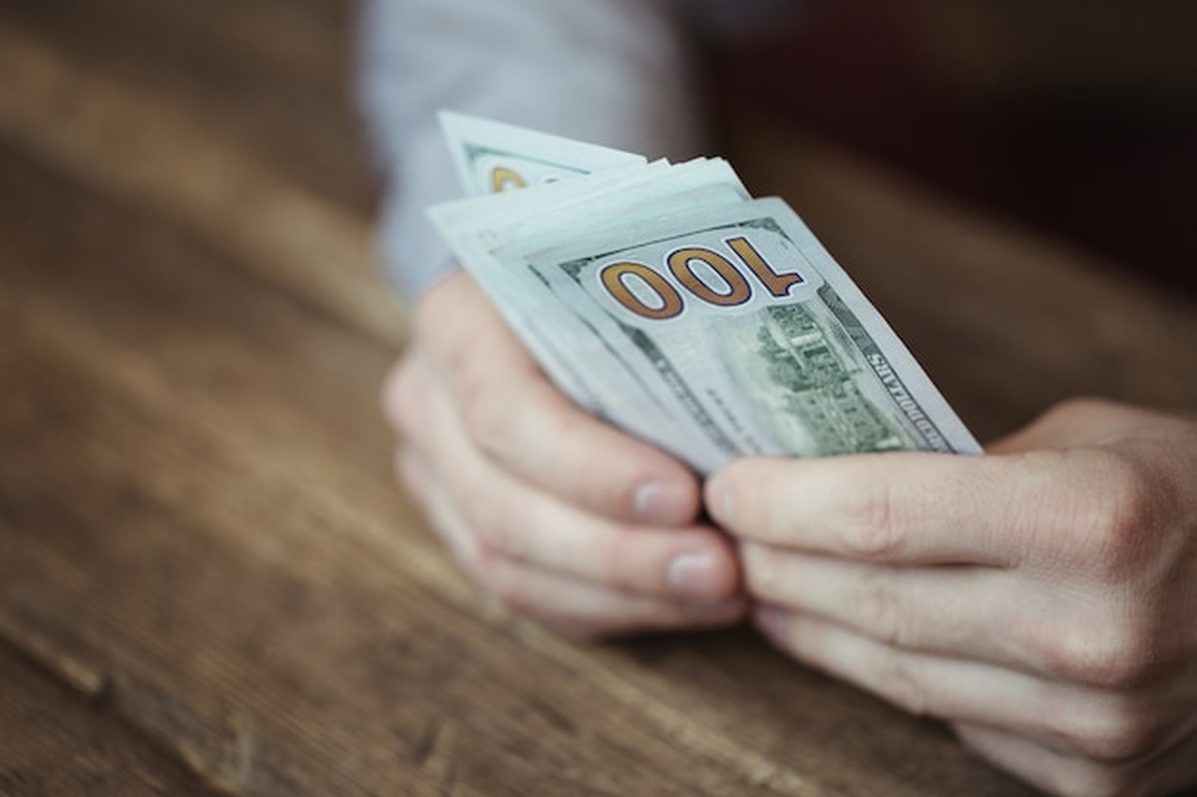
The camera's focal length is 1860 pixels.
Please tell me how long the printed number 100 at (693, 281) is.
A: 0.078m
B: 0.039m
B
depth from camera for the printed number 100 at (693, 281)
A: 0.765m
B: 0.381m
B
